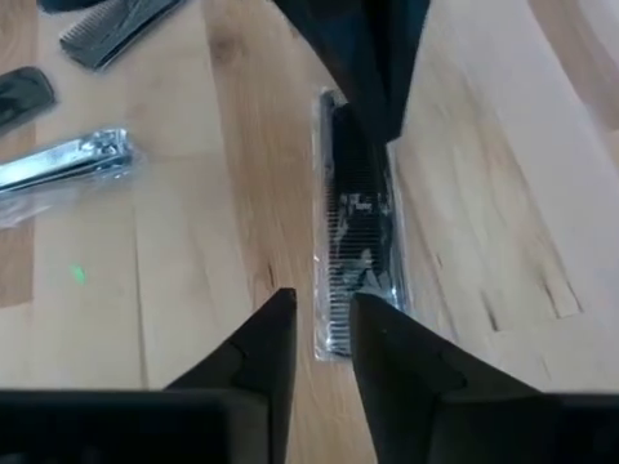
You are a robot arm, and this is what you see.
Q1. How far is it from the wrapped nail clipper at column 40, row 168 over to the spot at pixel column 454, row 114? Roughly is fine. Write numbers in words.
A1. eight inches

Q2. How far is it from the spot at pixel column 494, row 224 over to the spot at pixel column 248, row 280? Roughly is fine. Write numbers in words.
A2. four inches

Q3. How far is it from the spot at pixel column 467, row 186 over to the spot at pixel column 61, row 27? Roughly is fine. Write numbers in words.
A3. nine inches

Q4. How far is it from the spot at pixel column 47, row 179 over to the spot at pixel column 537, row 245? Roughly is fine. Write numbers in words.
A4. eight inches

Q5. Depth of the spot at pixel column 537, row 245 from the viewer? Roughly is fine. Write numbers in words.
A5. seven inches

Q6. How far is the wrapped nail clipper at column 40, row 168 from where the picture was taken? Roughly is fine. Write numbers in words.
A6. seven inches

